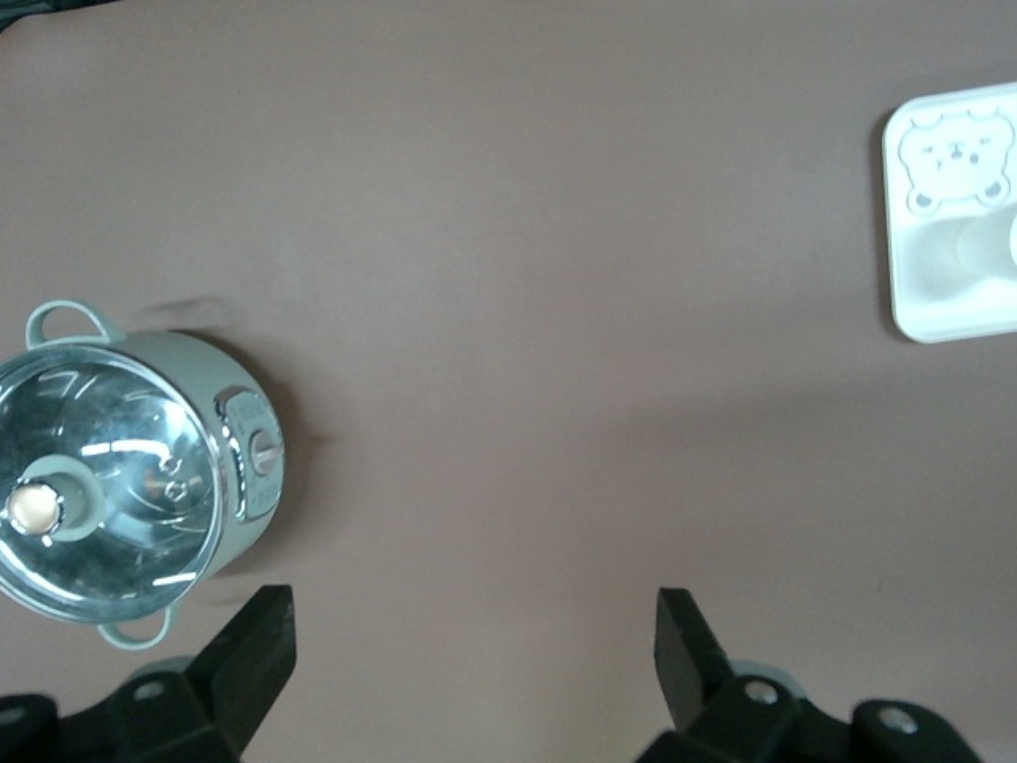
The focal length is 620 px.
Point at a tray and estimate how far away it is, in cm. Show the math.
Pixel: (930, 304)
Edge pixels: (949, 92), (949, 340)
Size in the image = 340 - 92 = 248 px
Physical size ≈ 22.5 cm
Depth = focal length · physical size / size in the image = 620 · 22.5 / 248 = 56.2 cm
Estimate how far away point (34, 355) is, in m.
0.487
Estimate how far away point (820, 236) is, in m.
0.581
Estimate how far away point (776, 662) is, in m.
0.640
